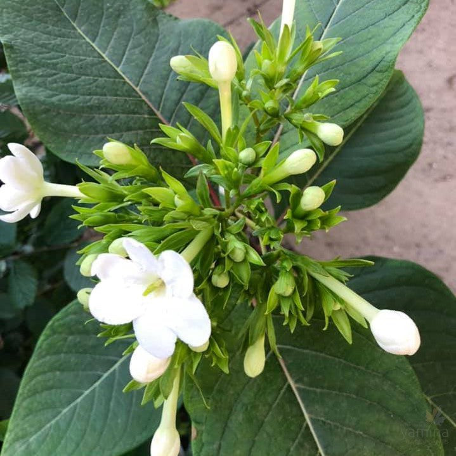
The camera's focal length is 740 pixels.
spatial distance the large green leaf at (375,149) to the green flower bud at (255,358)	6 inches
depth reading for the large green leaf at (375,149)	14 inches
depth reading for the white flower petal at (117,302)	8 inches
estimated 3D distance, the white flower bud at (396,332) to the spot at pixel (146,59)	7 inches
